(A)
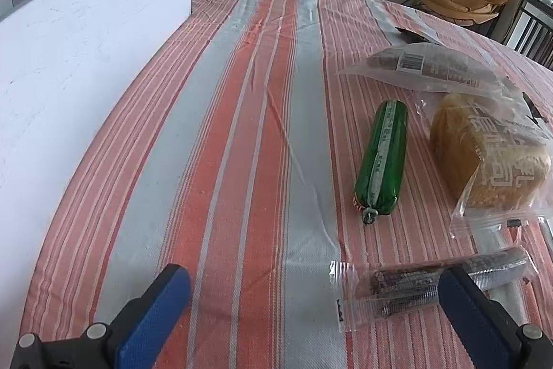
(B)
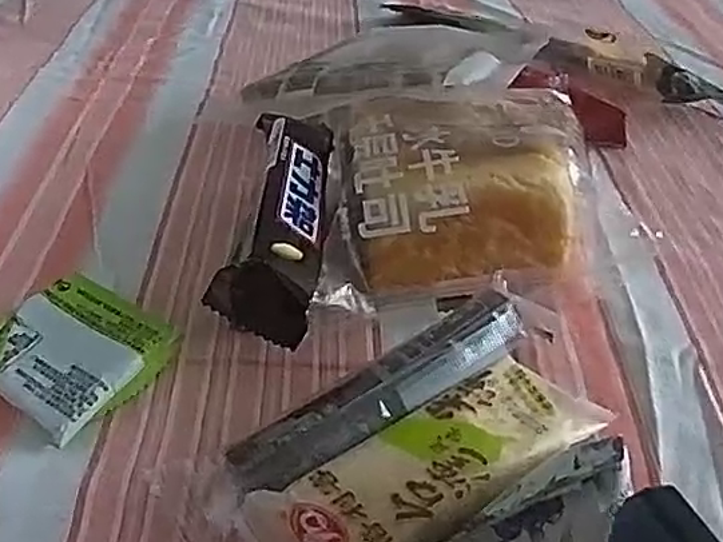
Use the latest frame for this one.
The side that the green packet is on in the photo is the left.
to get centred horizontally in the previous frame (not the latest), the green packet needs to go left.
